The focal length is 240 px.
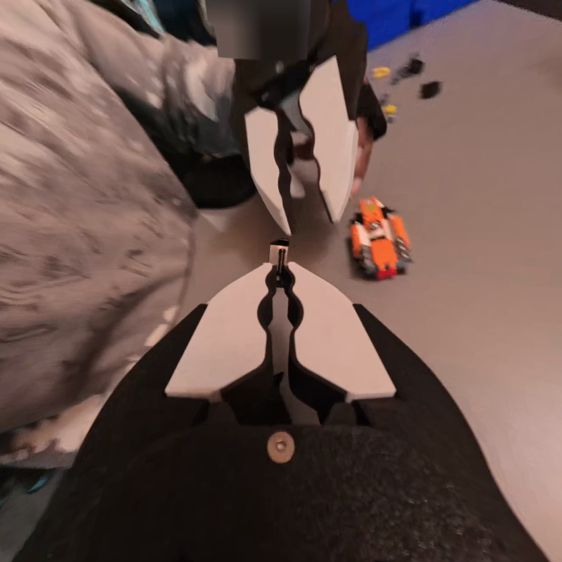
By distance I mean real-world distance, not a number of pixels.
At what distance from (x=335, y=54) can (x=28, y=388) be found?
0.337 metres

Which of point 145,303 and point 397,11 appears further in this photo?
point 397,11

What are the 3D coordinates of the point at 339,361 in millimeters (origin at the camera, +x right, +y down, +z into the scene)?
(18, 25, 72)

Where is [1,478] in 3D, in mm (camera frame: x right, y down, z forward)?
(-1118, 790, 943)

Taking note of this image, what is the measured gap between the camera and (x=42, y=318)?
0.637ft

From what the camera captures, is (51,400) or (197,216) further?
(197,216)

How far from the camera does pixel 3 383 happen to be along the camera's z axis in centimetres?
18.5

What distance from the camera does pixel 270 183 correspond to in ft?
0.542

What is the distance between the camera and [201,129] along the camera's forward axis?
1.164ft

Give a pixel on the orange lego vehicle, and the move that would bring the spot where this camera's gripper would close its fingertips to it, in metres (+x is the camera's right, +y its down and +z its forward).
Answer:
(380, 240), offset (0.088, -0.027, 0.064)

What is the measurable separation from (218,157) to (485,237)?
1.414 ft

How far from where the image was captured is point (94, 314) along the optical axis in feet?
0.726

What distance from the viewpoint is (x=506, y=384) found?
14.5 centimetres

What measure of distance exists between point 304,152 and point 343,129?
0.341 ft

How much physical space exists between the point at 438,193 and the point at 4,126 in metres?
0.387

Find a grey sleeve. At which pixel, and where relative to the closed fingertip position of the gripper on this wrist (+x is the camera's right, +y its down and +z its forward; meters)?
[76,182], offset (-0.196, -0.086, 0.082)

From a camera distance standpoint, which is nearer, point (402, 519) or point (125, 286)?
point (402, 519)

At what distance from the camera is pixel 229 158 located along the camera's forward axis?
42.5 cm

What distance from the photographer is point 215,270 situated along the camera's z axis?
1.010 ft
